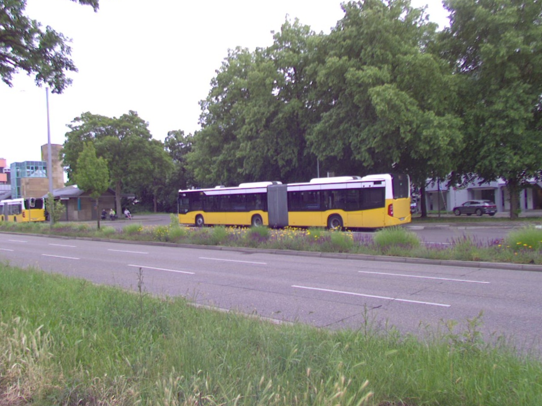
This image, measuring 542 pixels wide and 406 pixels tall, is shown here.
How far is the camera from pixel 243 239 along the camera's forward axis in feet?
63.8

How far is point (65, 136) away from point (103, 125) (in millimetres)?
5036

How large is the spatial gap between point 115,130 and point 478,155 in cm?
3777

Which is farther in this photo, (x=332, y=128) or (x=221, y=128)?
(x=221, y=128)

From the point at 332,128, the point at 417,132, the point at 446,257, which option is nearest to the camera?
the point at 446,257

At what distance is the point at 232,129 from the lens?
38394 millimetres

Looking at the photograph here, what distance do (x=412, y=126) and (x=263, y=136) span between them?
10901 millimetres

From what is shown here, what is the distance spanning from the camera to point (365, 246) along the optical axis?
17.0m

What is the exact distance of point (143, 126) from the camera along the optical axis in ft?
164

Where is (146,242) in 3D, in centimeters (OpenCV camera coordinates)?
(-645, 200, 2243)

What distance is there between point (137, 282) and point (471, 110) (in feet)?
80.1

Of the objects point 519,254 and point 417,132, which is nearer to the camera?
point 519,254

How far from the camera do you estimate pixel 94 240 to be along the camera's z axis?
84.2ft

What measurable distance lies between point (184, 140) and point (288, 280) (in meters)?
68.6

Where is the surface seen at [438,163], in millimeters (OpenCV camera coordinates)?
(9124, -2121, 25600)

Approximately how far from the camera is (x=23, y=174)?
65.4 m

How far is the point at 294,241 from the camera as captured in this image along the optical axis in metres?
17.2

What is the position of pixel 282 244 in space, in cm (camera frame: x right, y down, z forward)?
(41, 158, 1737)

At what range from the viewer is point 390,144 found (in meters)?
26.3

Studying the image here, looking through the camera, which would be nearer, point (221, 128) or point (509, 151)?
point (509, 151)

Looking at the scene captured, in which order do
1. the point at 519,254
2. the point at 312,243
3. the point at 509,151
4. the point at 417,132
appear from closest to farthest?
the point at 519,254 < the point at 312,243 < the point at 509,151 < the point at 417,132

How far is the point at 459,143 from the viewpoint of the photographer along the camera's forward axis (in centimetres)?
2591

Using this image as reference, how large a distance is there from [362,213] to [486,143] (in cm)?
885
